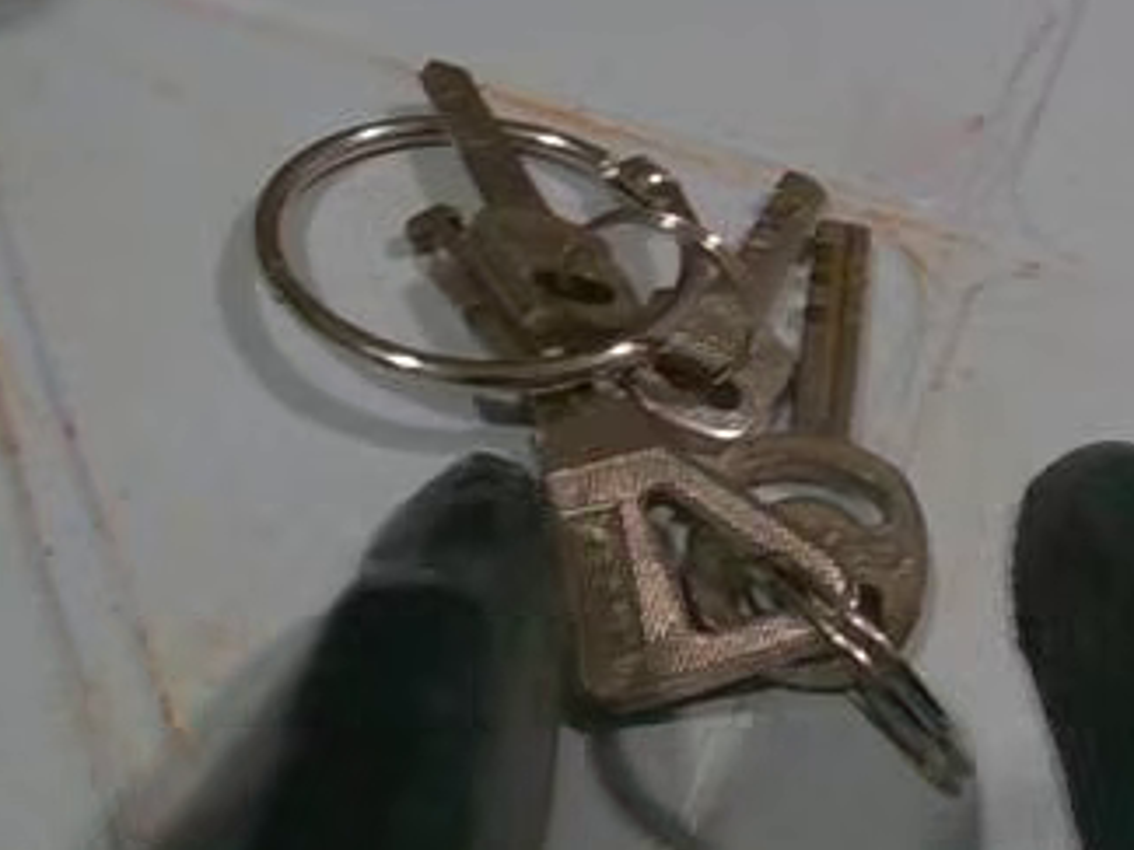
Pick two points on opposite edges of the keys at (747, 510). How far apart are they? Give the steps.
True span ≈ 8.6 cm
Endpoints: (429, 64), (945, 788)
Span in pixels = √((945 - 429)² + (788 - 64)²) = 889 px
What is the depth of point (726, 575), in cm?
11.9
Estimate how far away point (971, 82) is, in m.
0.170
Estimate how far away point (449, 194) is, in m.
0.139
